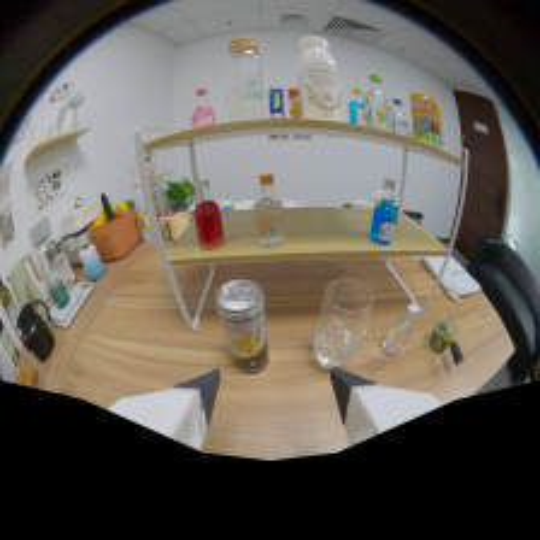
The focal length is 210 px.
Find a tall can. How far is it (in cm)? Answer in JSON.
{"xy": [239, 302], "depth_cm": 22.3}
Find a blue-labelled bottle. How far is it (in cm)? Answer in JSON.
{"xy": [384, 215], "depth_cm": 26.3}
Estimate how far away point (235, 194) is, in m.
1.992
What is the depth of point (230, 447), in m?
0.196
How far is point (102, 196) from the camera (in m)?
0.481
